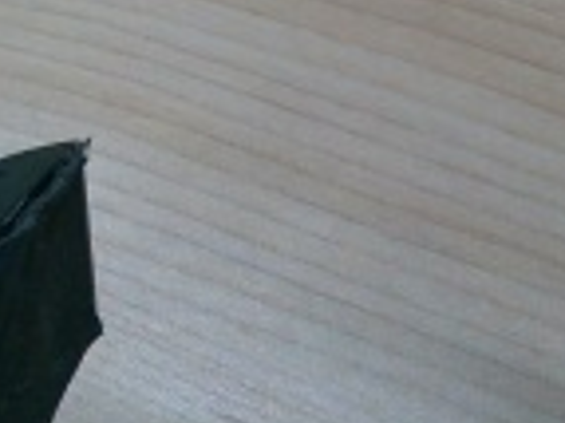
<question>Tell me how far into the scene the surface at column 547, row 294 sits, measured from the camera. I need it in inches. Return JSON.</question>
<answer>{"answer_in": 5.6}</answer>
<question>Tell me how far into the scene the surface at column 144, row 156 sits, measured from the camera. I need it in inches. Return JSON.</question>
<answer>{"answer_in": 6.3}</answer>
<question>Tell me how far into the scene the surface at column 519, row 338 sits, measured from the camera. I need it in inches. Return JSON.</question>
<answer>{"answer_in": 5.5}</answer>
